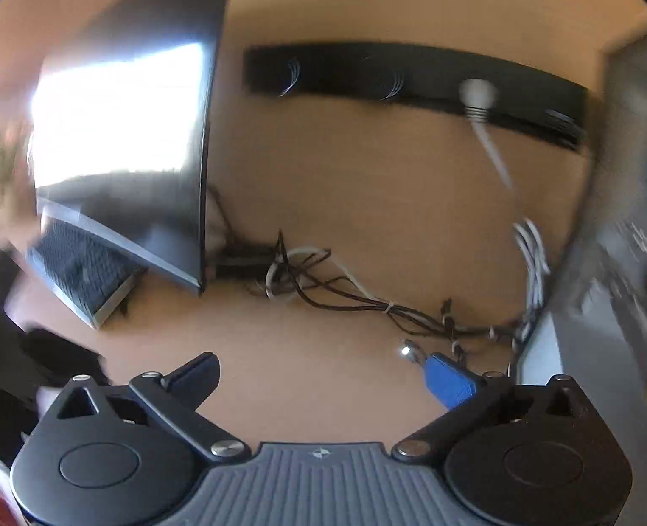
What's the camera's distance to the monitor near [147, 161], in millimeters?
331 mm
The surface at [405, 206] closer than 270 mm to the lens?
no
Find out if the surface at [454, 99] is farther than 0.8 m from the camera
no
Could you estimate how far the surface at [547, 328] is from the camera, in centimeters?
27.1 cm
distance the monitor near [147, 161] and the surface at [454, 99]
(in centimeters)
38.2 cm
